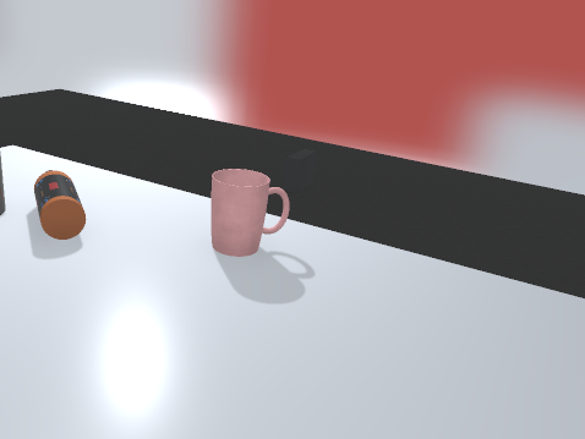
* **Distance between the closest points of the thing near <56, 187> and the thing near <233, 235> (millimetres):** 196
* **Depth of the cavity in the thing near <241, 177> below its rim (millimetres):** 114
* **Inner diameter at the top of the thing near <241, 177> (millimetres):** 87
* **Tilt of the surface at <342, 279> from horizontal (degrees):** 0
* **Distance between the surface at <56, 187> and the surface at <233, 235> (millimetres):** 297
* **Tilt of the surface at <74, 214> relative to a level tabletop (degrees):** 90
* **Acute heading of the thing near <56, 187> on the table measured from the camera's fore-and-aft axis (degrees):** 29
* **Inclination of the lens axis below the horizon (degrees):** 21
